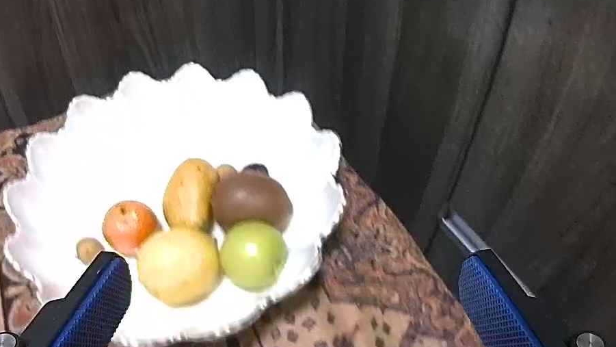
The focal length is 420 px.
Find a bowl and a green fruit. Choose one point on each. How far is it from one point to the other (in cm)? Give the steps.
Bowl: pixel (115, 148), depth ≈ 39.5 cm
Green fruit: pixel (252, 253), depth ≈ 28.1 cm
Gap across the image ≈ 16.4 cm
Depth gap = 39.5 − 28.1 = 11.4 cm
Total distance = √(gap across the image² + depth gap²) = √(16.4² + 11.4²) = 20.0 cm
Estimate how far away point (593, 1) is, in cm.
21.7
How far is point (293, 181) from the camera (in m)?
0.367
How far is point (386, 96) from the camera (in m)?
0.463
